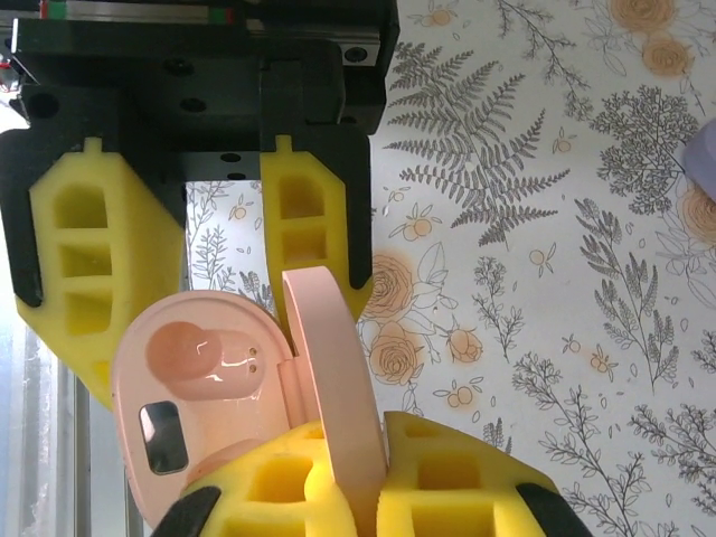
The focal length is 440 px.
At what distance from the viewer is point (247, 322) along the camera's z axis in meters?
0.096

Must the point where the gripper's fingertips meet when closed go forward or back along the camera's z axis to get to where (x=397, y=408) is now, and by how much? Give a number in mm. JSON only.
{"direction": "forward", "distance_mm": 140}

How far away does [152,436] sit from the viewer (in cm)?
9.3

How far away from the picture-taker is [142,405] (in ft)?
0.304

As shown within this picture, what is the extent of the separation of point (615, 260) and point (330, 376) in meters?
0.231

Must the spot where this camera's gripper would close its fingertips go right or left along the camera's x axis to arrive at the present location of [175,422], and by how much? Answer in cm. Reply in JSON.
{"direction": "left", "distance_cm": 4.1}

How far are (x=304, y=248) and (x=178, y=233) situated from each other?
48mm

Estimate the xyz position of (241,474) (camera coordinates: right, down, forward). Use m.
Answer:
(-0.018, 0.032, 0.066)

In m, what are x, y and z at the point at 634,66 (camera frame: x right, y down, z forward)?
(0.173, -0.127, 0.273)

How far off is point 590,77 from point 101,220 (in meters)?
0.291

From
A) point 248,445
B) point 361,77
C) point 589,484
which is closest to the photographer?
point 248,445

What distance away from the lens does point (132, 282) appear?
9.9 centimetres

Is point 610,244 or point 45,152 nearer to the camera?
point 45,152

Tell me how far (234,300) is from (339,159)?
4.0 cm

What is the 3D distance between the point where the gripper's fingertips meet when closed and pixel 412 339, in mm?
151

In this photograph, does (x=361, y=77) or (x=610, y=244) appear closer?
(x=361, y=77)

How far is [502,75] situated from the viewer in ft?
0.925

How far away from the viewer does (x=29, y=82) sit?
0.306ft

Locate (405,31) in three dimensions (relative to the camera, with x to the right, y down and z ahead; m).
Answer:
(0.031, -0.164, 0.300)

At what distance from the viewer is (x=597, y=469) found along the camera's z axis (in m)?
0.214

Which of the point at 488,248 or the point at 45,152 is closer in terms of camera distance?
the point at 45,152

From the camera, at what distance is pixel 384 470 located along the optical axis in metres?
0.065

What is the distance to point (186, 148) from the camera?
12.6cm

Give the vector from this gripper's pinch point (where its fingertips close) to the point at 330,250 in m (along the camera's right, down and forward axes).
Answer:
(-0.008, -0.040, 0.010)

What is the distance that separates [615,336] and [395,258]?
4.94 inches

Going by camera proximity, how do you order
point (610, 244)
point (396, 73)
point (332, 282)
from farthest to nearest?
point (396, 73) > point (610, 244) > point (332, 282)

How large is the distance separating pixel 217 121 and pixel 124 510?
8.88 inches
